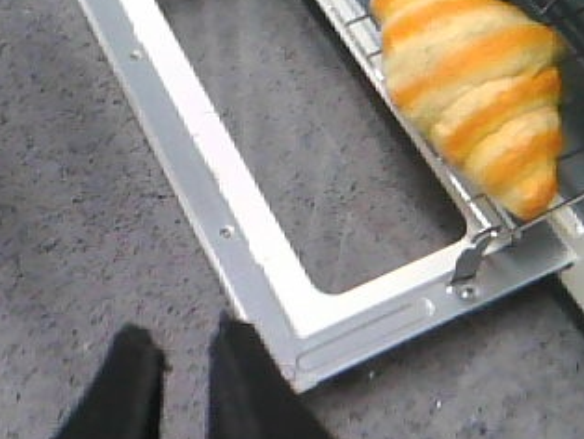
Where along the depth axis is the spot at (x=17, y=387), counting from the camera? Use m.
I'd say 0.432 m.
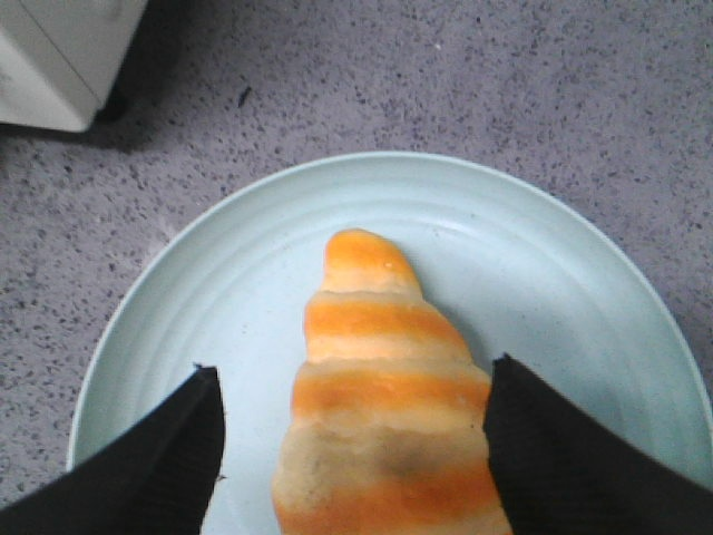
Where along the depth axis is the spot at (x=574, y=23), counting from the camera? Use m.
I'd say 0.258 m.
